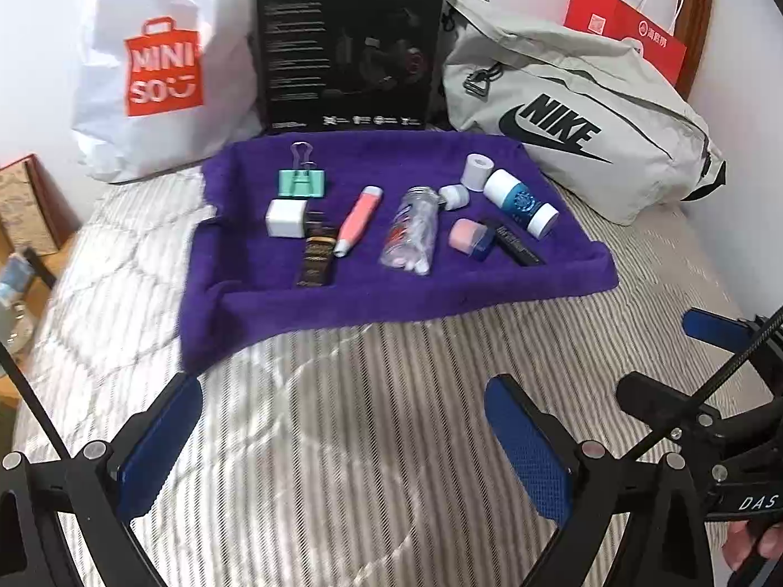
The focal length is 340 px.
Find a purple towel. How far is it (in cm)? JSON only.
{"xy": [244, 297], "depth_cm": 21.6}
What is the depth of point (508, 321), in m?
0.247
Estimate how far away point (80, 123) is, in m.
0.291
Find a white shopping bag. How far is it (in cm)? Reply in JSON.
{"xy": [167, 80], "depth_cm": 26.2}
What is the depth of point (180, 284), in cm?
26.8
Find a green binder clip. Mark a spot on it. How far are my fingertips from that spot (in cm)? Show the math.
Where the fingertips would meet: pixel (343, 368), depth ≈ 13.1 cm
Green binder clip: pixel (303, 181), depth ≈ 31.8 cm
Forward = object depth − fingertip depth = 31.8 − 13.1 = 18.7 cm
Right of the fingertips ≈ -3.8 cm
Down from the fingertips ≈ -12.7 cm
Distance = √(forward² + right² + down²) = √(18.7² + (-3.8)² + (-12.7)²) = 22.9 cm
